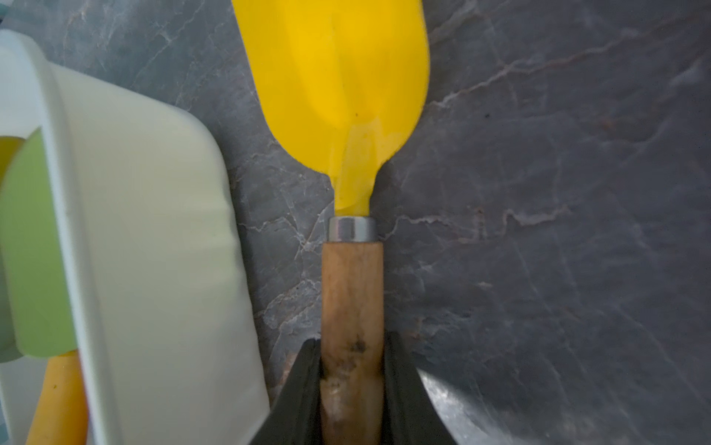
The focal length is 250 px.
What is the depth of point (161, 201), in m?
0.10
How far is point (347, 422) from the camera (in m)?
0.07
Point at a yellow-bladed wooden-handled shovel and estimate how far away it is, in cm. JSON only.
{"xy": [339, 56], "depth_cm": 8.4}
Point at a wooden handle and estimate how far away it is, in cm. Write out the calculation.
Pixel: (351, 267)
Endpoints: (321, 343), (382, 343)
Size in pixels = 382 − 321 = 61 px
Actual size ≈ 1.9 cm
Distance from the camera = focal length × actual size ÷ size in pixels = 250 × 1.9 ÷ 61 = 7.8 cm
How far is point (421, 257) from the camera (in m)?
0.09
